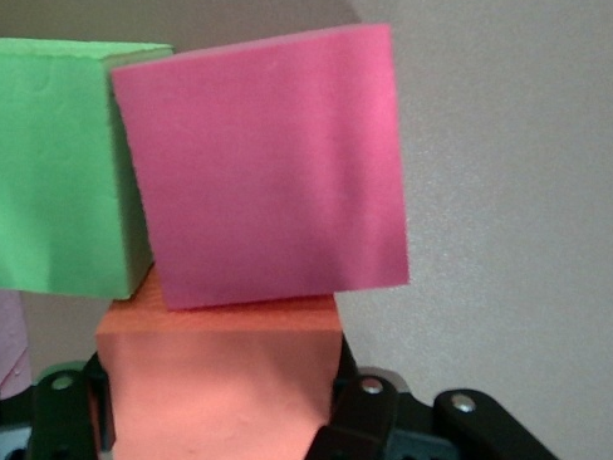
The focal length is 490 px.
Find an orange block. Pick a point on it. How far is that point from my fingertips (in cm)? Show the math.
Where the fingertips would meet: at (230, 354), depth ≈ 16.4 cm
Orange block: at (220, 385), depth ≈ 11.7 cm
Forward = object depth - fingertip depth = 11.7 - 16.4 = -4.7 cm
Right of the fingertips ≈ 0.0 cm
Down from the fingertips ≈ -1.0 cm
Distance = √(forward² + right² + down²) = √((-4.7)² + 0.0² + (-1.0)²) = 4.8 cm
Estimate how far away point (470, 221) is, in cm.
16.5
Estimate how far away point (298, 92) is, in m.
0.10
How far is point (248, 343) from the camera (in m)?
0.11
